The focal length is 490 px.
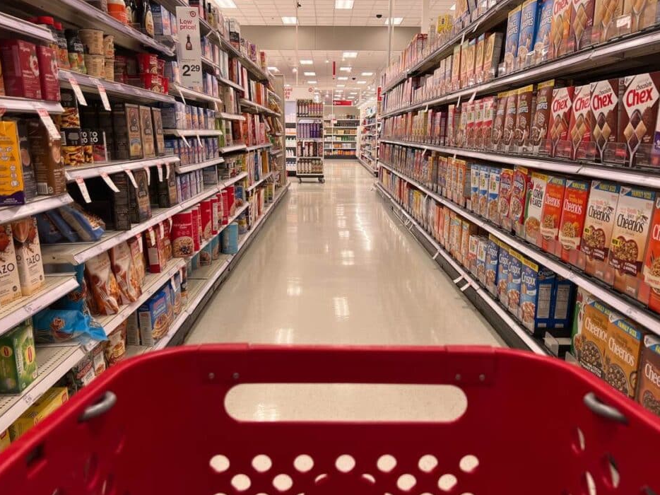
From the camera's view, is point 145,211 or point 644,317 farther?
point 145,211

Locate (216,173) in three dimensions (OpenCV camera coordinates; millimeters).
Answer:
(-1035, -674, 4470)

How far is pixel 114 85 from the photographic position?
2.23 meters

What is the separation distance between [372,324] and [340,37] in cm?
1318

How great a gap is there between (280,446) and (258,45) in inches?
608

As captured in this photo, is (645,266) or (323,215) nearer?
(645,266)

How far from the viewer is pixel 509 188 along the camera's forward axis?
3013 millimetres

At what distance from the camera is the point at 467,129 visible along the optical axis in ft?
12.8

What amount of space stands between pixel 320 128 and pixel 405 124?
20.9 feet

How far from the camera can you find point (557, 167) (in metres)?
2.27

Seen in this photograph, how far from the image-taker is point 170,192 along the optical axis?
124 inches

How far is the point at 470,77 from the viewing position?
3.87 metres

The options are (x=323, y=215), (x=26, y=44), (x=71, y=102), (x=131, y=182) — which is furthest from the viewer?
(x=323, y=215)

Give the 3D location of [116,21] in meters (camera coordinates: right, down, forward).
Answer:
(-0.99, -1.05, 2.27)

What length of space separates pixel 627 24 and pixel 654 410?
1.41m

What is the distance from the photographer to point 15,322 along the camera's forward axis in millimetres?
1490

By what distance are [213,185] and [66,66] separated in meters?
2.42

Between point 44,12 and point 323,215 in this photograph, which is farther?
point 323,215

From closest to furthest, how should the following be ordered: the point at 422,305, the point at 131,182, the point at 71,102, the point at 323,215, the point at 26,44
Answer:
1. the point at 26,44
2. the point at 71,102
3. the point at 131,182
4. the point at 422,305
5. the point at 323,215

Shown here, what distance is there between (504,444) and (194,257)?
351 centimetres

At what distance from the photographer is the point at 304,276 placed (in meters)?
4.64

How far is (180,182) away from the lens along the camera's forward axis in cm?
336

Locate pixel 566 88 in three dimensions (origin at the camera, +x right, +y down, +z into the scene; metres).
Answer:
(1.12, -0.75, 2.31)
